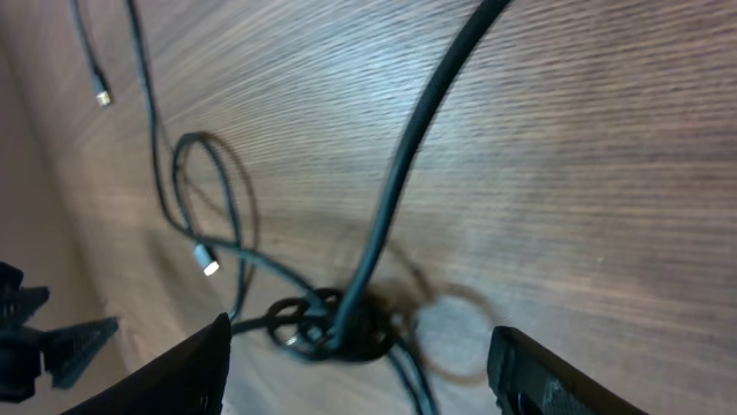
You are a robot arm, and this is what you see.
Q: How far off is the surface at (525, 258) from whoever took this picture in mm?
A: 136 mm.
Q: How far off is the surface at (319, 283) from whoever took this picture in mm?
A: 227 mm.
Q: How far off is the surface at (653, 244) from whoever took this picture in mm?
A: 109 mm.
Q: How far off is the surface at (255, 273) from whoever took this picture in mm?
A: 280 mm.
